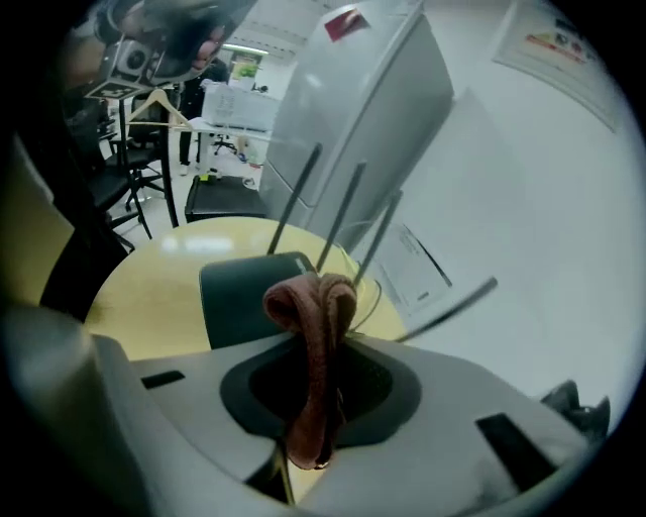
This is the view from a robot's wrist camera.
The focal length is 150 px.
Input: The cloth seen at (315, 304) — depth? (Unit: m)
Output: approx. 0.090 m
Input: How much distance lies between pixel (251, 243) and pixel (230, 173), point to point? (Unit: m)
Output: approx. 2.098 m
Input: Camera distance of pixel (255, 314)? (Unit: m)
Output: approx. 0.171 m
Input: I'm trying to figure out if pixel (230, 173) or pixel (386, 224) is closer to the camera. Which?
Output: pixel (386, 224)
Input: Is pixel (251, 243) or is pixel (203, 305) the farther one from the camera?
Output: pixel (251, 243)
Input: Give me the depth of pixel (427, 249). (Unit: m)
Output: approx. 0.478 m
Input: How far away does pixel (232, 236) sit from the point where this was shot? (Unit: m)
Output: approx. 0.287 m
